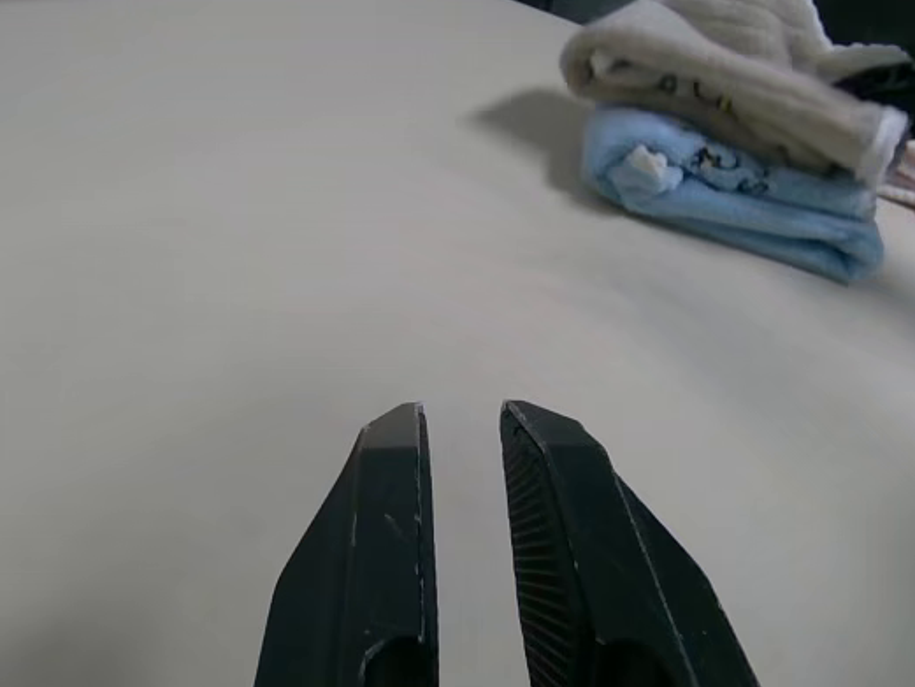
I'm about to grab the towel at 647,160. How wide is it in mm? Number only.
42
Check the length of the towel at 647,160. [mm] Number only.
150
